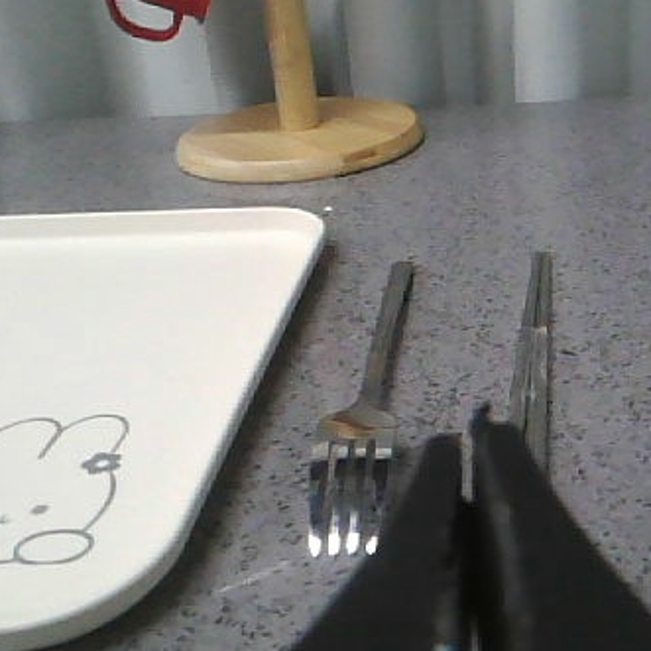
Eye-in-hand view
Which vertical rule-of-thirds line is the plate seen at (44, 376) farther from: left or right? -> right
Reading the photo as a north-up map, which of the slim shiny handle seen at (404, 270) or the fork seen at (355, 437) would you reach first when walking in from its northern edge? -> the slim shiny handle
